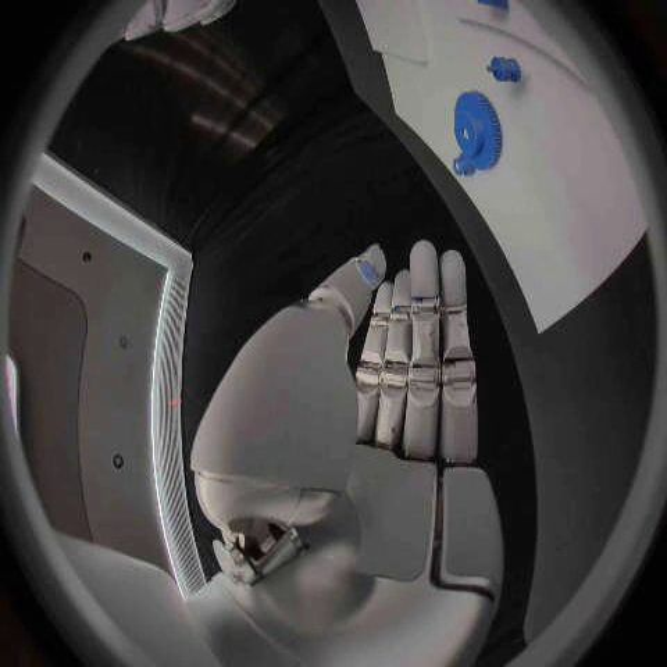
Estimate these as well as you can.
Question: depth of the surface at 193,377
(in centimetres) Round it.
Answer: It's about 127 cm away.

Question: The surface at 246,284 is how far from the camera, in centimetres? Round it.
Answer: About 115 cm from the camera.

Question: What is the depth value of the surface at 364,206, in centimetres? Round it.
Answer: I'd estimate 86 cm.

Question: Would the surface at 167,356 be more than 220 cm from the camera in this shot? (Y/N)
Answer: N

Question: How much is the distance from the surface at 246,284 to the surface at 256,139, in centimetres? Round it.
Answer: It's about 101 cm.

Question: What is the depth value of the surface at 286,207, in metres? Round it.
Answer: It's 1.12 m away.

